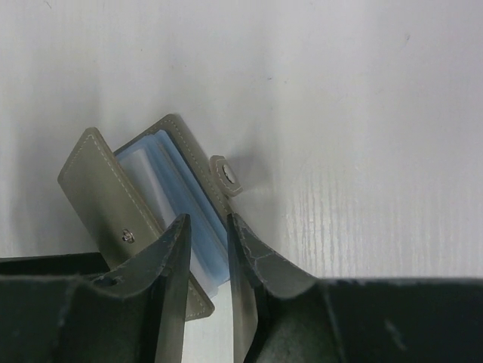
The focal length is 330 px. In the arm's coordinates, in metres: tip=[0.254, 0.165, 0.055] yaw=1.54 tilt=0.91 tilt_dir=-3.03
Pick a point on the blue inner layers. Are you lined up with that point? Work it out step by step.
Blue inner layers: at (195, 190)
Going straight down, the gripper lands at: (216, 214)
Gap right in the picture: about -0.011 m
Gap up in the picture: about 0.014 m
Picture right, in the arm's axes = (cos(yaw), sin(yaw)) = (cos(1.54), sin(1.54)) = (0.031, 1.000)
Picture up, in the arm's axes = (-sin(yaw), cos(yaw)) = (-1.000, 0.031)
Move = gap right * picture right + gap up * picture up = -0.011 * (0.031, 1.000) + 0.014 * (-1.000, 0.031) = (-0.014, -0.011) m
Goal = tip + move = (0.254, 0.165) + (-0.014, -0.011) = (0.240, 0.154) m
Length of the move = sqrt((-0.014)^2 + (-0.011)^2) = 0.018 m
Lined up (within 0.02 m)? 0.018 < 0.02, so yes
